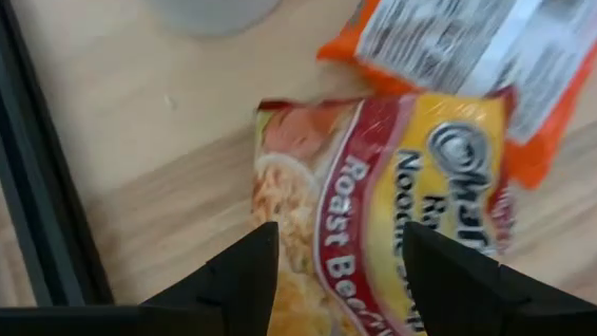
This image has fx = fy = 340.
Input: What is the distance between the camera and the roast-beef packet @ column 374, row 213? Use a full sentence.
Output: The roast-beef packet @ column 374, row 213 is at a depth of 12.7 centimeters.
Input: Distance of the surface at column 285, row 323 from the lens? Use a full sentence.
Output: Looking through the camera, the surface at column 285, row 323 is about 13.4 centimeters away.
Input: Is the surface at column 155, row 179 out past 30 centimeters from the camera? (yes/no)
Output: no
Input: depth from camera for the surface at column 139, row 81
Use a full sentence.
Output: Seen from the camera, the surface at column 139, row 81 lies at a depth of 19.3 centimeters.
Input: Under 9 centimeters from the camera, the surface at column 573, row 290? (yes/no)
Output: no
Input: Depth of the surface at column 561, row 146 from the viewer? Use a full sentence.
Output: The distance between the camera and the surface at column 561, row 146 comes out to 17.9 centimeters.
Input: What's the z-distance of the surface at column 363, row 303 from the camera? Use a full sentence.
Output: Relative to the camera, the surface at column 363, row 303 sits at a depth of 12.6 centimeters.
